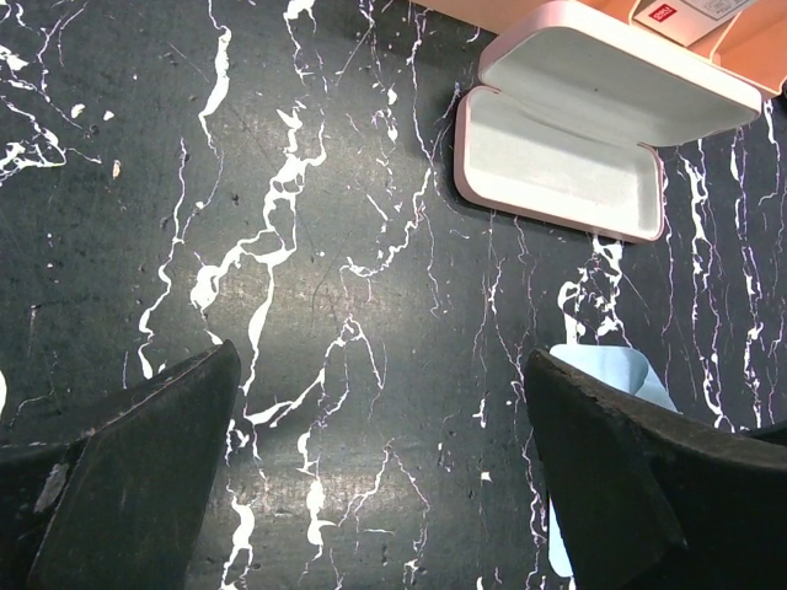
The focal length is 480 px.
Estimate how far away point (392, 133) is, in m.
0.267
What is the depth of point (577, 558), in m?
0.108
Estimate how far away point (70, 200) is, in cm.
20.0
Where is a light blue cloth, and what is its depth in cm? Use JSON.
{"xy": [621, 368], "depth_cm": 31.7}
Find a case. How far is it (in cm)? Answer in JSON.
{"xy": [585, 91], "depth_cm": 27.9}
